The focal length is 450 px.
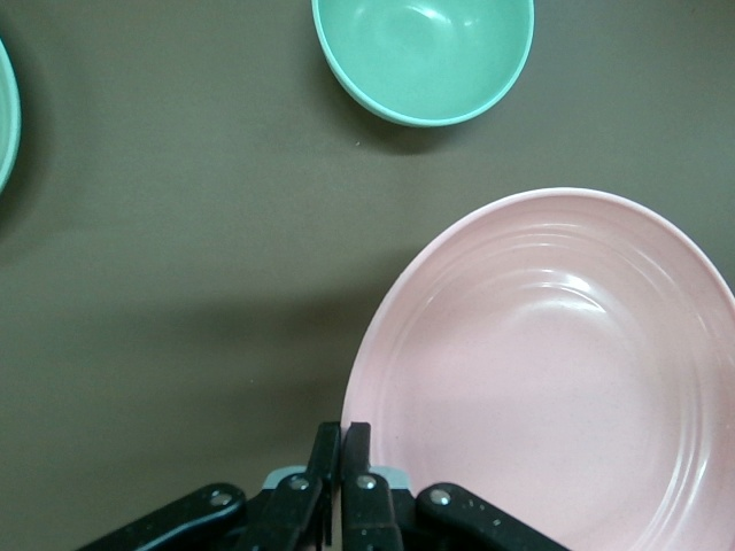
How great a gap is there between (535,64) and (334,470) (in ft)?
1.064

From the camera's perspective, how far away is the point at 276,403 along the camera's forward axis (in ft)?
1.037

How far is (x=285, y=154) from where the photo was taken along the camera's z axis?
0.997 ft

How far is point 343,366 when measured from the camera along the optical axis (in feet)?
1.062

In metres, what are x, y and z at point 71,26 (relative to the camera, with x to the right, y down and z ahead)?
(-0.185, -0.157, 0.274)

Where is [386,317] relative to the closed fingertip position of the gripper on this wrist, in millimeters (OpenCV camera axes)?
(16, -49, -1)

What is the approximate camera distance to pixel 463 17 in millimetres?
296

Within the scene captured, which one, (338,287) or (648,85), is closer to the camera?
(338,287)

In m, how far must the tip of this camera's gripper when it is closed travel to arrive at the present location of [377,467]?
0.021

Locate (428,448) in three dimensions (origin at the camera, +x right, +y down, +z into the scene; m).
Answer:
(0.024, 0.069, 0.182)

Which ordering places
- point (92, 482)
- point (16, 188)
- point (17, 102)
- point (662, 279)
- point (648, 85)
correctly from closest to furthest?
1. point (662, 279)
2. point (17, 102)
3. point (16, 188)
4. point (92, 482)
5. point (648, 85)

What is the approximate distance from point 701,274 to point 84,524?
387 millimetres

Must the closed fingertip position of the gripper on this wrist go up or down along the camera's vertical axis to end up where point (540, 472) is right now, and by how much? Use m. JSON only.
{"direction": "down", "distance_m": 0.024}

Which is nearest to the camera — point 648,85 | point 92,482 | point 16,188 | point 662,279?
point 662,279

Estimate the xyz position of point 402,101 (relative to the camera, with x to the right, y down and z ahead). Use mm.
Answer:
(21, -120, 297)

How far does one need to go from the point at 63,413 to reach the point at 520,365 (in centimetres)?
29.0

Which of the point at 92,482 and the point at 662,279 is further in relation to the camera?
the point at 92,482

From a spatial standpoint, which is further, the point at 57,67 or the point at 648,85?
the point at 648,85

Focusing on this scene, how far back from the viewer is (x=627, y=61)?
1.133 feet

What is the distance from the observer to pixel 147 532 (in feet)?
0.318

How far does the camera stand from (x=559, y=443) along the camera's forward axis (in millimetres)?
200

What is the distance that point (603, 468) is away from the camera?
20.4cm

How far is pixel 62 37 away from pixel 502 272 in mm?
300

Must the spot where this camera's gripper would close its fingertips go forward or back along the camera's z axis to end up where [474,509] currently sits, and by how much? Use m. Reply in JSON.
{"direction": "back", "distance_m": 0.060}

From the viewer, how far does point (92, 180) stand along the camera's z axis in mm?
283

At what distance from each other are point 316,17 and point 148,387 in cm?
25.6
